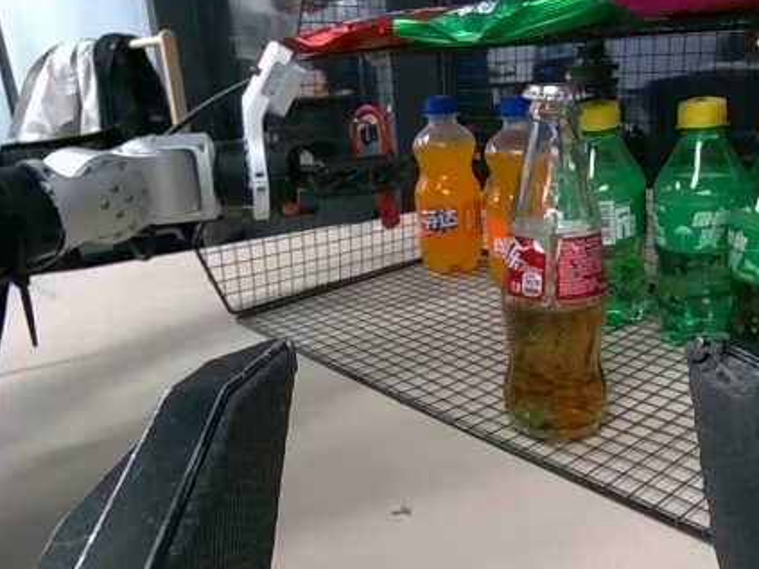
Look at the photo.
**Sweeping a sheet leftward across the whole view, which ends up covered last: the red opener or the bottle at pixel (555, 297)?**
The red opener

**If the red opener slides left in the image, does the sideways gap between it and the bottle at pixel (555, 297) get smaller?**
No

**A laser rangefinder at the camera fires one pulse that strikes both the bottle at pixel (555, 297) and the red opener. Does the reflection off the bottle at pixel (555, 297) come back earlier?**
Yes

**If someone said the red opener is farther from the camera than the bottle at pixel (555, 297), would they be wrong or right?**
Right

